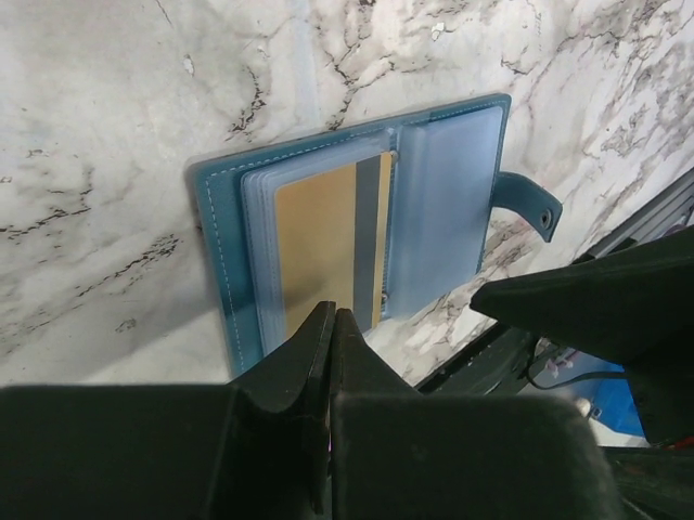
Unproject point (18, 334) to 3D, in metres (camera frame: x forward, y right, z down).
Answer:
(0.114, -0.090, 0.019)

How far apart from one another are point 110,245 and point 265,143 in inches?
2.19

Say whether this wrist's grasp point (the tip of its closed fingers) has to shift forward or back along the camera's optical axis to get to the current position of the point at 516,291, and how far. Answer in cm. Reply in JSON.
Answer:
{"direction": "forward", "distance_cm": 2.0}

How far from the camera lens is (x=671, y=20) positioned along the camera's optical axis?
0.297 metres

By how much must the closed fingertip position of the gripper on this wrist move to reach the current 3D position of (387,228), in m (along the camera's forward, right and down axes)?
(0.032, 0.022, -0.035)

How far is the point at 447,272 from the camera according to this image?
227mm

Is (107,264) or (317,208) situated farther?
(317,208)

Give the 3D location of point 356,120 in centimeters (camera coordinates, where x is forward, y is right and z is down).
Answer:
(15.6, 0.2, -5.3)

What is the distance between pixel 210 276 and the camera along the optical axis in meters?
0.146

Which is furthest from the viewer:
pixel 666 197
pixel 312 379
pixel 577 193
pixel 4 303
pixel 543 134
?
pixel 666 197

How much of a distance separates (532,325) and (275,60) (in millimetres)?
142

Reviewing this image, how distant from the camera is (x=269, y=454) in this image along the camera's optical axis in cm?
5.0

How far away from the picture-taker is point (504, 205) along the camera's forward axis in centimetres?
23.3

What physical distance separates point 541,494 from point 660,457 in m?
0.109

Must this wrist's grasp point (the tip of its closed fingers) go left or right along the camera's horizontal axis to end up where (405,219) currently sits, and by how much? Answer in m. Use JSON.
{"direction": "right", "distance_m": 0.031}

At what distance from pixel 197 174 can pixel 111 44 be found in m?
0.037

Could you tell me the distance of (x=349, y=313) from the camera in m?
0.134

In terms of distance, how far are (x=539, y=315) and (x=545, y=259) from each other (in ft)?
0.621

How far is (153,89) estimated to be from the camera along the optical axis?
109 millimetres

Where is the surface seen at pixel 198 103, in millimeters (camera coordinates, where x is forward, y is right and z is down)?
(118, -42, -45)

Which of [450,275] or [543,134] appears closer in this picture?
[450,275]

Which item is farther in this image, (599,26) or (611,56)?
(611,56)

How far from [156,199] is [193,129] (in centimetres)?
2.3

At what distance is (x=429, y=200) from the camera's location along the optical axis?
19.0 centimetres

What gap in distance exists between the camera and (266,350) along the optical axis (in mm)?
170

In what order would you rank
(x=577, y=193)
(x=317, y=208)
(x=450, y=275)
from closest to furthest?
(x=317, y=208)
(x=450, y=275)
(x=577, y=193)

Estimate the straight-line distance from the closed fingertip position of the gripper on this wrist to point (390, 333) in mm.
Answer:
97
